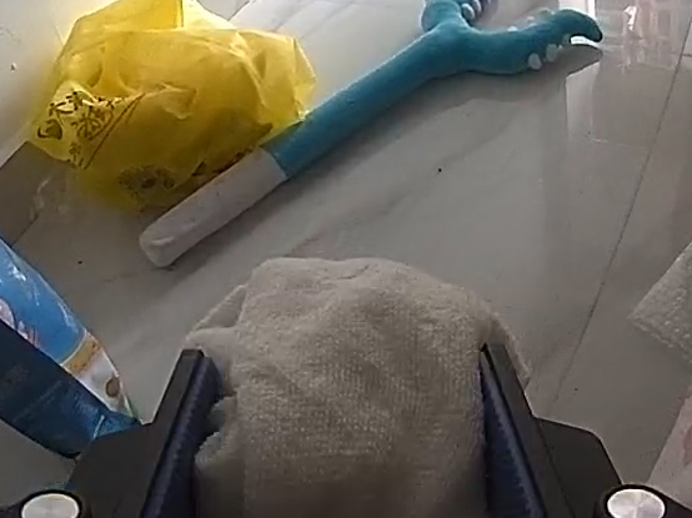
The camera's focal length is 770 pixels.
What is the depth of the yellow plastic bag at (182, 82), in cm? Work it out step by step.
True size ~ 25.0 cm
Edges: (122, 202), (215, 17)
Apparent size = sqrt((215 - 122)**2 + (202 - 17)**2) = 207 px
Distance = focal length * true size / apparent size = 770 * 25.0 / 207 = 93.0 cm
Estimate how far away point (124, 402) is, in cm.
71.5
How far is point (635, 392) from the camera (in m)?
0.625
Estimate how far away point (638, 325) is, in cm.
67.3
